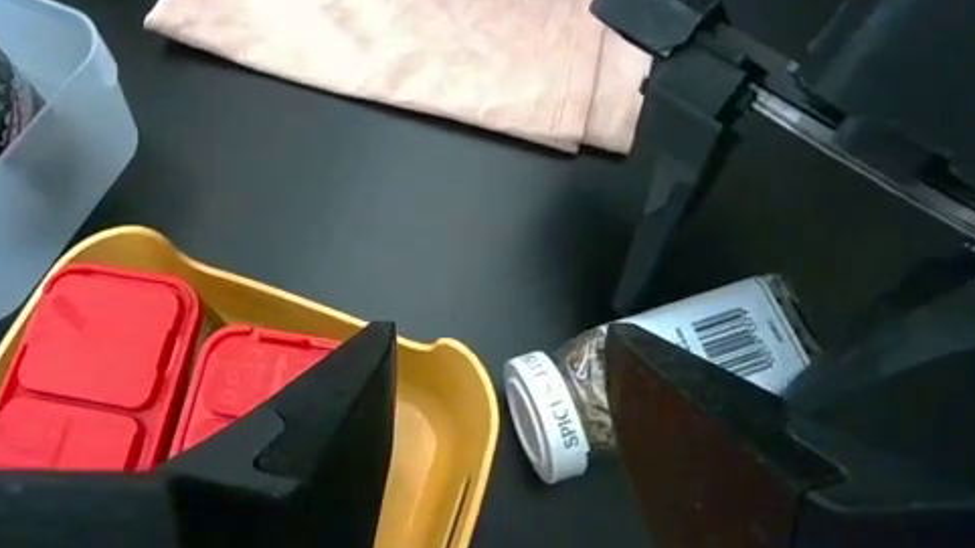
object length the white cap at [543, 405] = 1.7 inches
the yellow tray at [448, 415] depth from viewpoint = 9.6 inches
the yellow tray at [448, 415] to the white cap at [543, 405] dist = 1.7 inches
